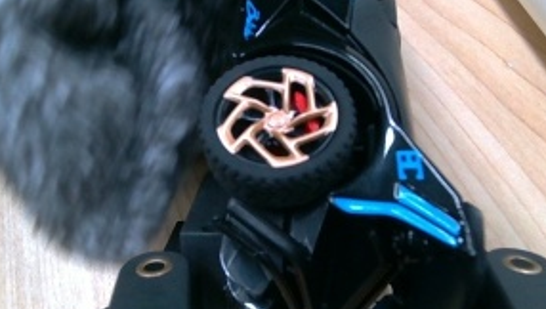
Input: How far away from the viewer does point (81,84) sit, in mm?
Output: 77
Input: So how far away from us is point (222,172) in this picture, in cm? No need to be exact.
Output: 7
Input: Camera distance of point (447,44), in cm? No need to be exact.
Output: 16
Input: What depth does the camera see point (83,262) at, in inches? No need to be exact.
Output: 5
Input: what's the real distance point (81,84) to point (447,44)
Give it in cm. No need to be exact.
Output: 13
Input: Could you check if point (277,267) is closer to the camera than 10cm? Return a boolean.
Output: True
